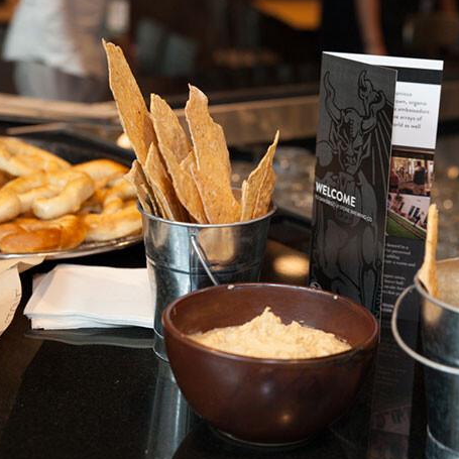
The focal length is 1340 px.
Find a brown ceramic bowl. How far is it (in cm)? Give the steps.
Pixel: (267, 380)
Edge pixels: (168, 354), (366, 368)
Apparent size = √((366 − 168)² + (368 − 354)²) = 198 px
Real size ≈ 13.2 cm
Distance from the camera = focal length × real size / apparent size = 1340 × 13.2 / 198 = 89.3 cm
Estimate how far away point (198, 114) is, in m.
1.011
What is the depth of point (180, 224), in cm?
98.7
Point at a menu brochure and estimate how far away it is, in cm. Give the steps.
Pixel: (372, 174)
Edge pixels: (362, 303), (384, 56)
Apparent size = √((384 − 362)² + (303 − 56)²) = 248 px
Real size ≈ 19.1 cm
Distance from the camera = focal length × real size / apparent size = 1340 × 19.1 / 248 = 103.2 cm
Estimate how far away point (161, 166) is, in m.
1.013
